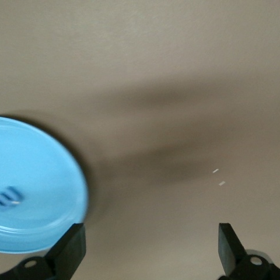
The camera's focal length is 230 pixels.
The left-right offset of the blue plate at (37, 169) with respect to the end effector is 16 cm to the left.
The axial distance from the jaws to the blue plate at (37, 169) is 13 cm.
